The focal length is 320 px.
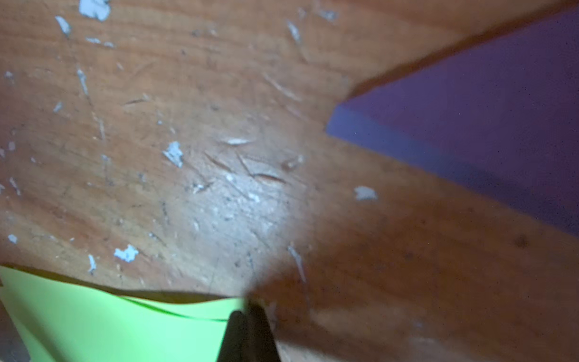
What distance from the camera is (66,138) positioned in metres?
0.096

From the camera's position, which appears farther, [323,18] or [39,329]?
[39,329]

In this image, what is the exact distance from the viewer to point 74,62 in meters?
0.084

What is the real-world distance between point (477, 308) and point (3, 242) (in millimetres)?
175

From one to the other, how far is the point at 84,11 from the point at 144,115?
0.031m

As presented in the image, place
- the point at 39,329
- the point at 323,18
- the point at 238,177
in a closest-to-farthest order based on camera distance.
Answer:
1. the point at 323,18
2. the point at 238,177
3. the point at 39,329

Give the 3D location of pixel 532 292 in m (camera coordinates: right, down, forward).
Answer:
(0.049, 0.021, 0.076)

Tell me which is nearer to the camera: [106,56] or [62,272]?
[106,56]

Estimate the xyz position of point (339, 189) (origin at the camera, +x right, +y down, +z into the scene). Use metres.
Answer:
(0.011, 0.001, 0.078)

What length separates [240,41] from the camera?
7.0cm

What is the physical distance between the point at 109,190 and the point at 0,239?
79mm

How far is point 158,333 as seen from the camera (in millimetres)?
117

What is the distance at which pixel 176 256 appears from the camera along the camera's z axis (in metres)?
0.102

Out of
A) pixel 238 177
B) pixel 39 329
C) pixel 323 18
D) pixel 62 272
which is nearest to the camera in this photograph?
pixel 323 18

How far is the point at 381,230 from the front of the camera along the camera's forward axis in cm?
8.0

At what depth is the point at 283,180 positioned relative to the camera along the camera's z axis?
0.081 m

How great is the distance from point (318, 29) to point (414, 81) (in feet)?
0.071

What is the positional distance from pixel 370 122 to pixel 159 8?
0.056 m

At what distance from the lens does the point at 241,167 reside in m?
0.083

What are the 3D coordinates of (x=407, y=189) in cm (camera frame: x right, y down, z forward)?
(2.5, 0.1, 7.4)

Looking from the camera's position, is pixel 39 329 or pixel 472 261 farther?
pixel 39 329

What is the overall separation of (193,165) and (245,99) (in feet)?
0.080

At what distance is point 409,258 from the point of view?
0.080 metres
